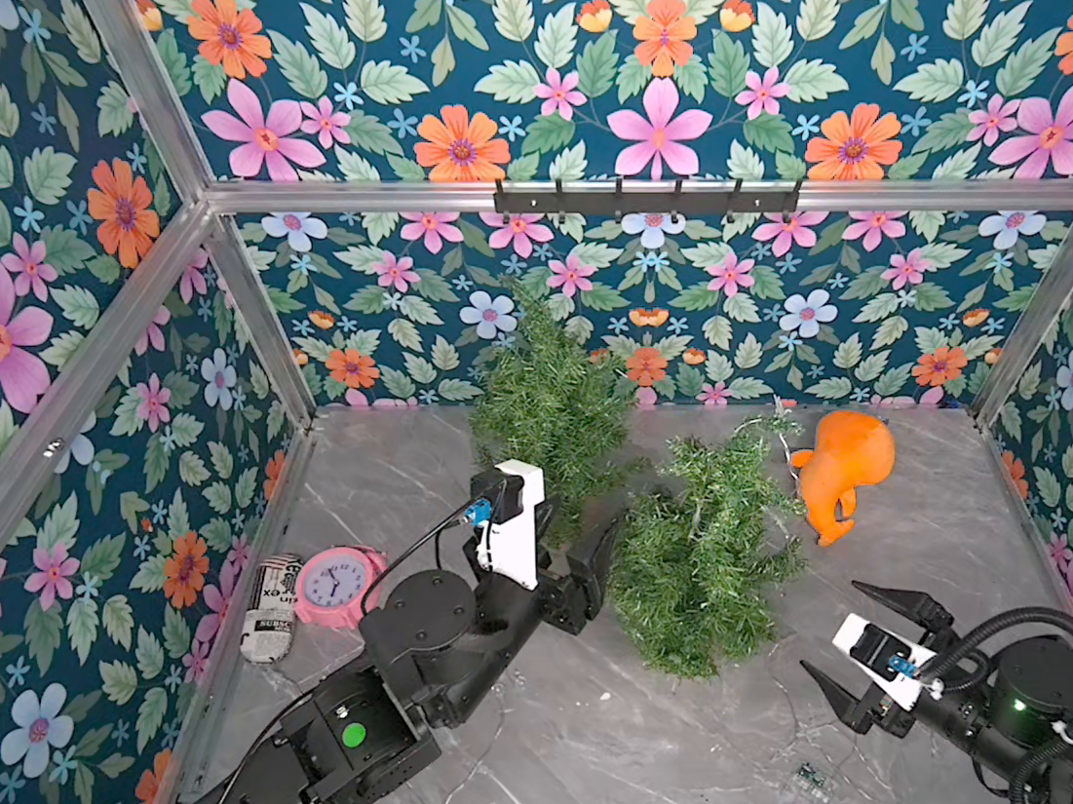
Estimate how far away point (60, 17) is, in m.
0.733
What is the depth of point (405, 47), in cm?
81.8
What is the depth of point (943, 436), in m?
1.201
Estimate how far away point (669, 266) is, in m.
1.058
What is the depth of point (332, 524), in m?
1.088
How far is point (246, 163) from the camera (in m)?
0.930
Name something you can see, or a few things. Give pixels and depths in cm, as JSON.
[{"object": "clear battery box", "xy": [272, 603], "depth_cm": 96.2}, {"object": "black coat hook rail", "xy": [560, 204], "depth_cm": 93.7}]
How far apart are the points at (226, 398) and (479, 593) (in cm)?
73.4
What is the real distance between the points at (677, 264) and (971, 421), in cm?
60.2
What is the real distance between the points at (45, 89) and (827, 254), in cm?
94.2
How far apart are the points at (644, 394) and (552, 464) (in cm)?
45.3
